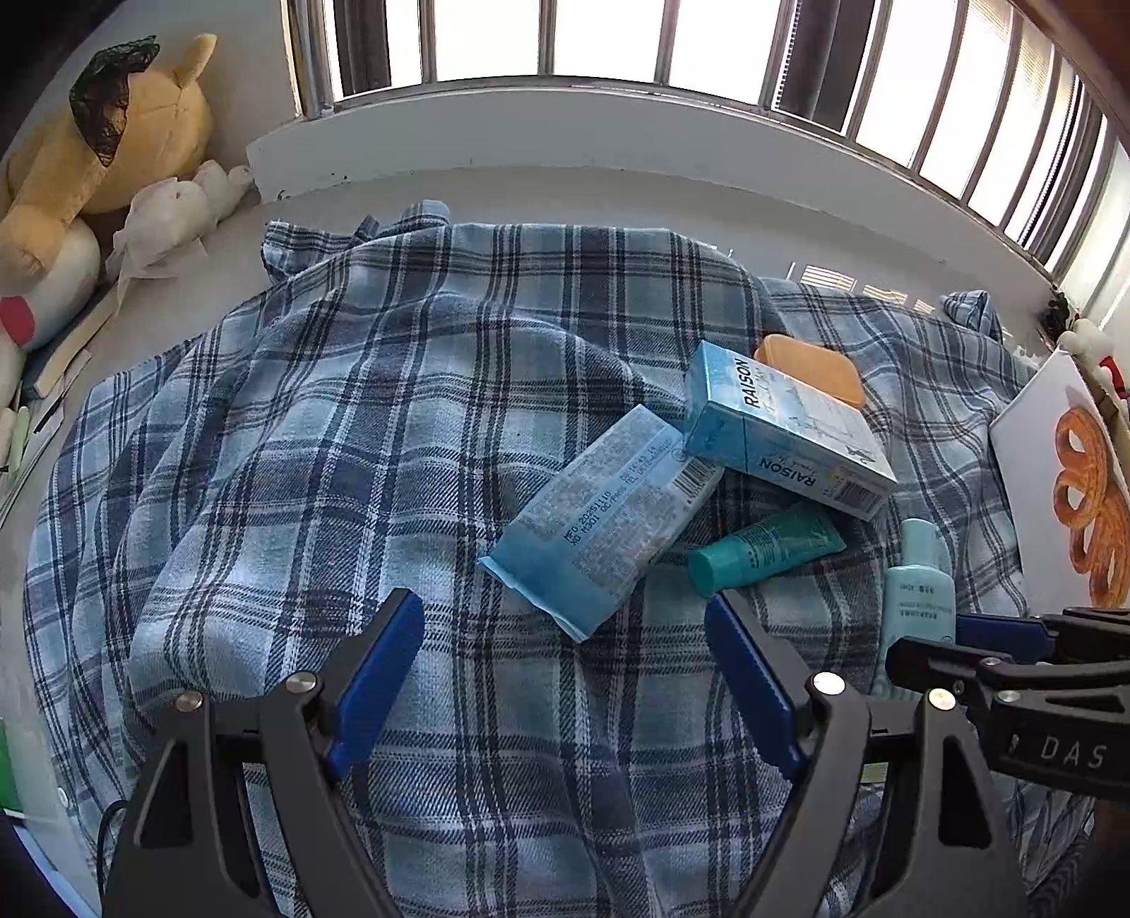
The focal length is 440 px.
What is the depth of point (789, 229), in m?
0.320
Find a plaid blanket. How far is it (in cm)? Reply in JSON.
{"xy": [347, 441], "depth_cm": 15.7}
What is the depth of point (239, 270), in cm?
26.1
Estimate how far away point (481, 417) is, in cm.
17.9
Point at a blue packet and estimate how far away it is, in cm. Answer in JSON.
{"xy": [590, 534], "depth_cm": 12.9}
